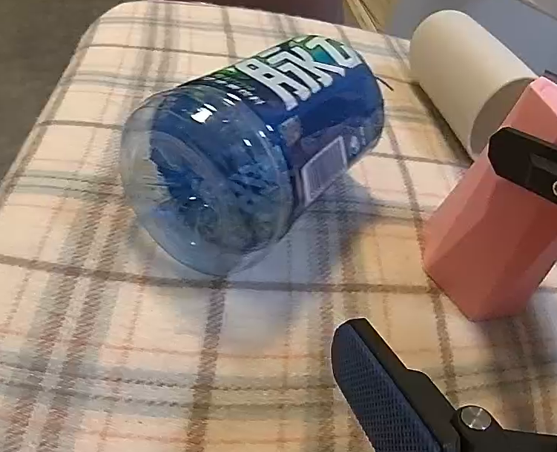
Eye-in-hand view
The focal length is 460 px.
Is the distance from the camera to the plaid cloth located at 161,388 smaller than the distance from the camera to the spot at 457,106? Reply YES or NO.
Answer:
YES
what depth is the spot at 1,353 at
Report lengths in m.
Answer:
Roughly 0.132 metres
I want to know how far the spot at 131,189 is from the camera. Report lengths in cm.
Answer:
Roughly 16.9 centimetres
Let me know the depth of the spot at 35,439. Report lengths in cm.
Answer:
Roughly 11.8 centimetres
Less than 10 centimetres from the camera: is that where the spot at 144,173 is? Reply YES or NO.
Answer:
NO
